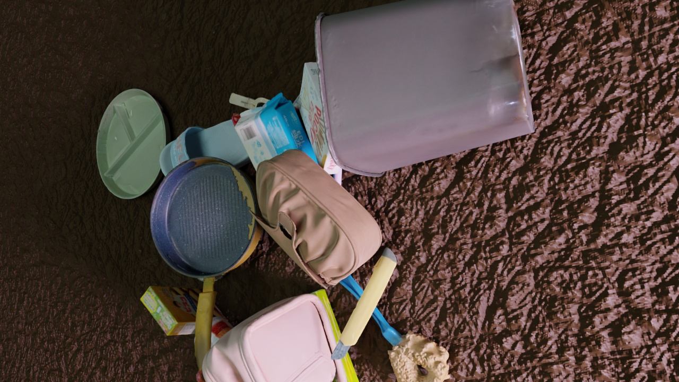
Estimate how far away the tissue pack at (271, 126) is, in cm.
77.3
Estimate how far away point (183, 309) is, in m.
0.825
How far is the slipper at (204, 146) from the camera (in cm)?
87.1
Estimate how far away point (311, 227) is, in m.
0.645
